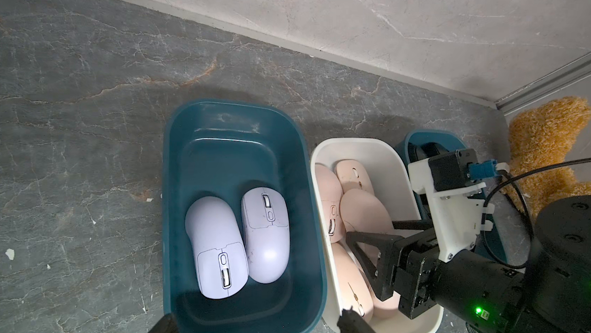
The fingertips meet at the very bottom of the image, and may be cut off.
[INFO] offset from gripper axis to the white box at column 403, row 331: right: 17.9 centimetres; down: 18.8 centimetres
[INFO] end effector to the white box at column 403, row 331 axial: 12.9 centimetres
